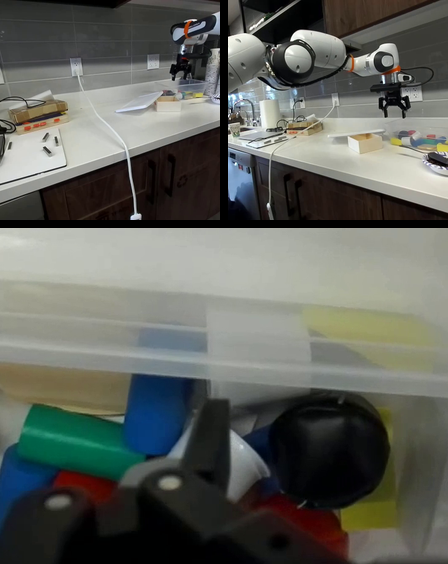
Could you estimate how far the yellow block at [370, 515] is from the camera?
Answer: The depth is 339mm.
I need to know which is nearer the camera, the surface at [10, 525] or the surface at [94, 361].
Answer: That would be the surface at [10, 525].
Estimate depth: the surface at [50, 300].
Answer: Looks like 275mm.
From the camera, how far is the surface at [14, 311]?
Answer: The depth is 267mm.
